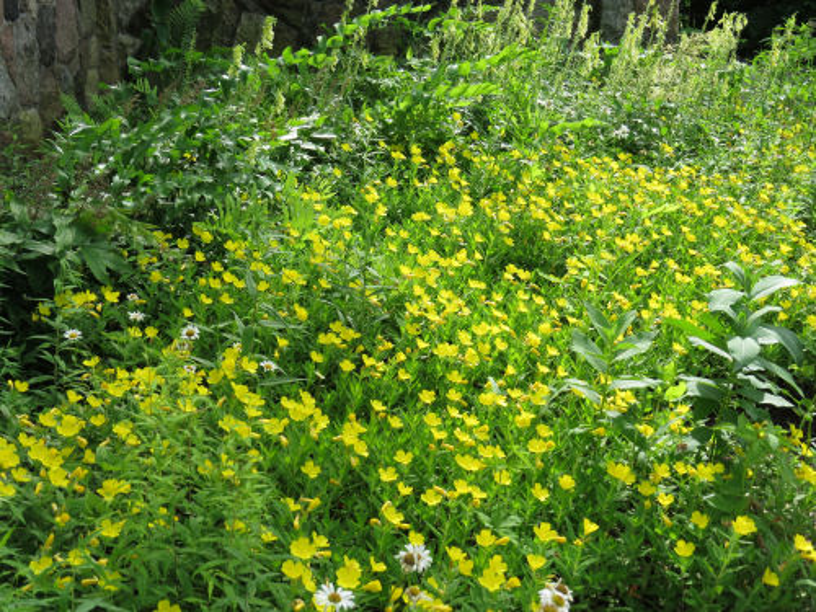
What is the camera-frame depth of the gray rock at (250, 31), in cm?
551.6
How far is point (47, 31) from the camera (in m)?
3.68
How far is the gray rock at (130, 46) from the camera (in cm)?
468.8
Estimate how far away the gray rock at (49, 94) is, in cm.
376.8
